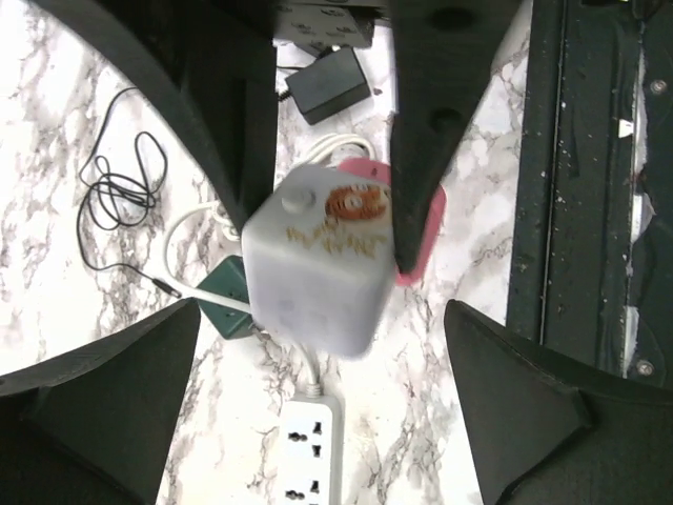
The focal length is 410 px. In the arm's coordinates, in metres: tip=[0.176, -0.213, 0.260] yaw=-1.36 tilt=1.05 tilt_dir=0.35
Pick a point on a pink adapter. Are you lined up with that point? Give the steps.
Pink adapter: pixel (363, 167)
Where the gripper would land if lowered vertically: (328, 310)
Error right in the image ≈ 0.010 m
Error up in the image ≈ 0.066 m
Image right, in the arm's axes = (cos(yaw), sin(yaw)) = (cos(-1.36), sin(-1.36)) = (0.209, -0.978)
Image up, in the arm's axes = (-sin(yaw), cos(yaw)) = (0.978, 0.209)
Move = error right · image right + error up · image up = 0.010 · (0.209, -0.978) + 0.066 · (0.978, 0.209) = (0.067, 0.004) m
Goal = tip + move = (0.176, -0.213) + (0.067, 0.004) = (0.243, -0.209) m
Length of the move = √(0.067² + 0.004²) = 0.067 m
Lined up (within 0.02 m)? 0.067 ≥ 0.02, so no
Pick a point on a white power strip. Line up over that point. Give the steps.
White power strip: pixel (311, 421)
Where the gripper would land if lowered vertically: (328, 310)
Error right in the image ≈ -0.073 m
Error up in the image ≈ -0.089 m
Image right, in the arm's axes = (cos(yaw), sin(yaw)) = (cos(-1.36), sin(-1.36)) = (0.209, -0.978)
Image up, in the arm's axes = (-sin(yaw), cos(yaw)) = (0.978, 0.209)
Move = error right · image right + error up · image up = -0.073 · (0.209, -0.978) + (-0.089) · (0.978, 0.209) = (-0.102, 0.053) m
Goal = tip + move = (0.176, -0.213) + (-0.102, 0.053) = (0.074, -0.160) m
Length of the move = √((-0.102)² + 0.053²) = 0.115 m
Already lined up (within 0.02 m)? 0.115 ≥ 0.02, so no
